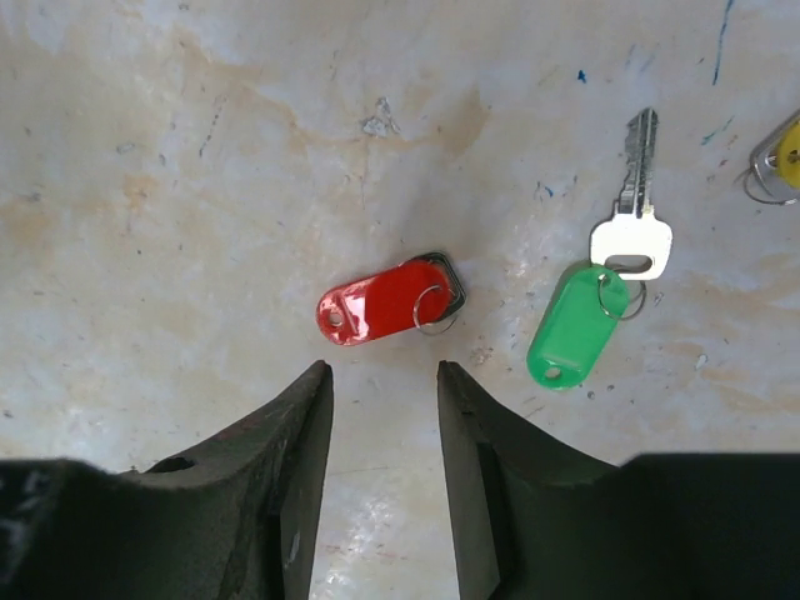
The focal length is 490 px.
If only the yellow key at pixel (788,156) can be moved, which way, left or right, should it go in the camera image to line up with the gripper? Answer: Left.
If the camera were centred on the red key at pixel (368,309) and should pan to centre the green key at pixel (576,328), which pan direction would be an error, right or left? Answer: Left.
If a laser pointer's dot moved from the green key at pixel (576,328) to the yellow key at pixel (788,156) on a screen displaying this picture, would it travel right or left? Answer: Right.
